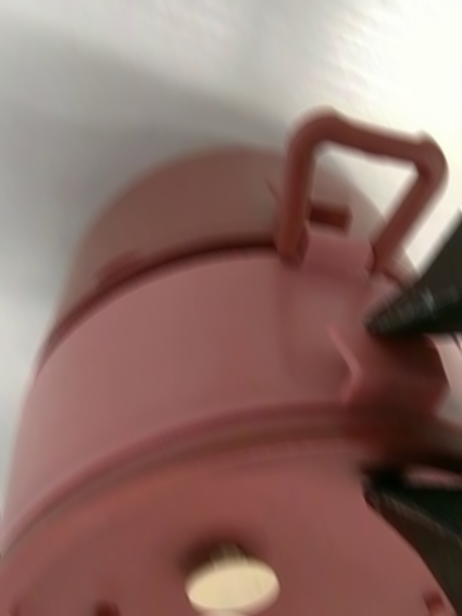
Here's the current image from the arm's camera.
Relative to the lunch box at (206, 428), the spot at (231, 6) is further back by 0.126 metres.
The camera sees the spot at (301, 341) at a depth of 0.138 metres.
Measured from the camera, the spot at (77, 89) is 0.260 metres away.
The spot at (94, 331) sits 0.159 metres from the camera.
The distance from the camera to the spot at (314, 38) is 0.254 metres.
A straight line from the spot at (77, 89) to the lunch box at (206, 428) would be 0.178 metres long.
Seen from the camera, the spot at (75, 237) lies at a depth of 0.289 metres.
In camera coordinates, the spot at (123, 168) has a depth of 0.275 metres.
